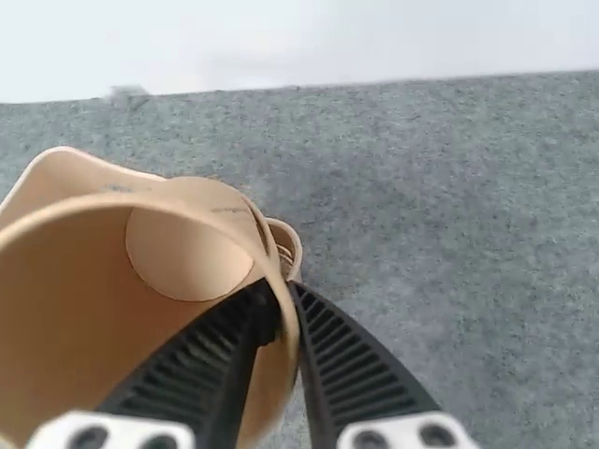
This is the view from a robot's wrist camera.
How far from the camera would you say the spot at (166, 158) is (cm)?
41.9 centimetres
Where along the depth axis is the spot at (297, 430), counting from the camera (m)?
0.304 metres
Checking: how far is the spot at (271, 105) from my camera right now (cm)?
43.1 centimetres
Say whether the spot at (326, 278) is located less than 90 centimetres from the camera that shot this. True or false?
true
